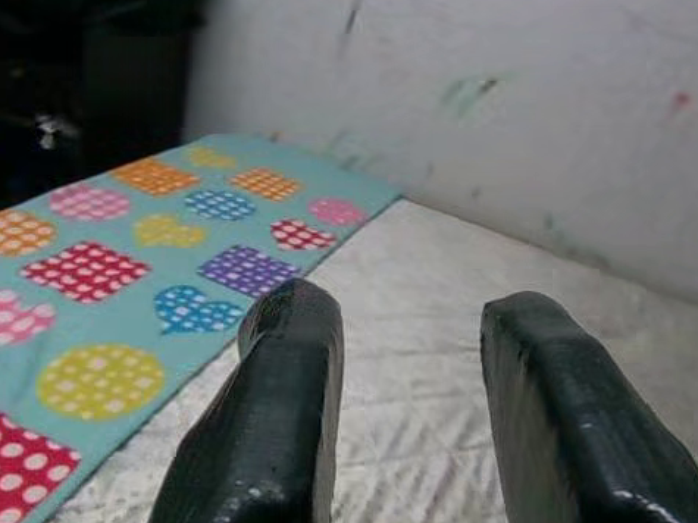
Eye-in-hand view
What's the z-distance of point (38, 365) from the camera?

0.675m

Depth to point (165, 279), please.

0.881m

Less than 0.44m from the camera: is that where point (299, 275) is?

nope

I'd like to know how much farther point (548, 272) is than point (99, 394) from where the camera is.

0.571m

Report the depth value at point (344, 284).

0.987m

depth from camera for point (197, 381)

0.708m

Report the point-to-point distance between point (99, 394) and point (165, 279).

0.255m

